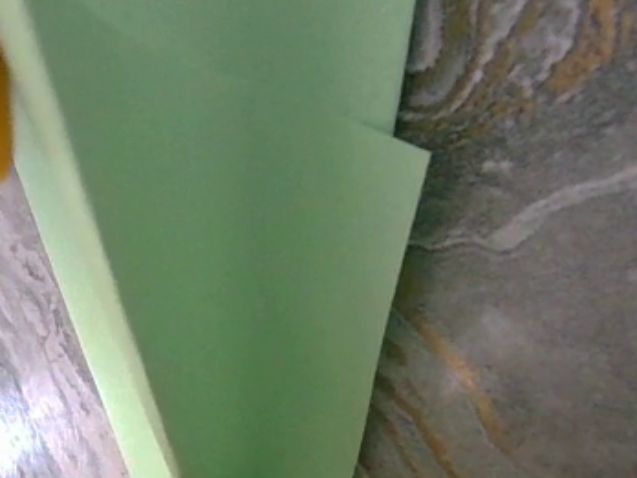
From the viewpoint of this photo, the paper seen at (233, 189) is 7.5 cm away.
Measured point to point, the paper seen at (233, 189) and the surface at (385, 475) are 3.5 cm apart.
The estimated depth of the surface at (445, 110) from the camera is 7.0 cm.
The surface at (249, 317) appears at a camera distance of 7.9 cm.
The surface at (383, 85) has a depth from the camera of 7.2 cm.
From the lens, the surface at (96, 147) is about 6.8 cm away.
The surface at (385, 475) is at a depth of 7.9 cm.
A straight line from the surface at (383, 85) to the surface at (445, 110) would be 0.7 cm long.
